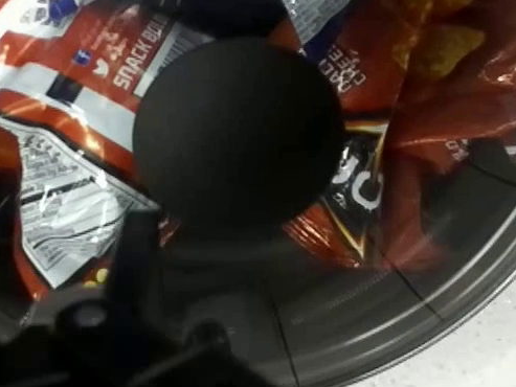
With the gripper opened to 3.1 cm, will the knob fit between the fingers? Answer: No
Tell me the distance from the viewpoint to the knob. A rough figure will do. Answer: Around 21 cm.
